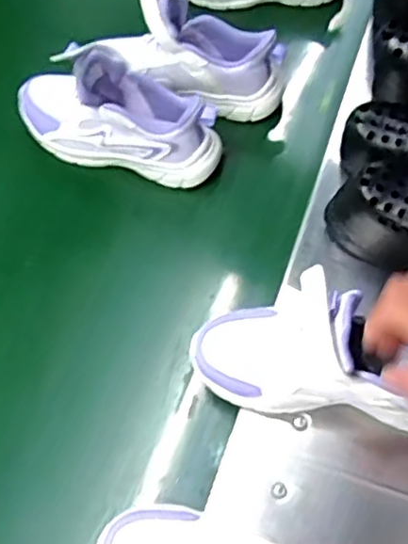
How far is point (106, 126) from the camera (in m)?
0.677
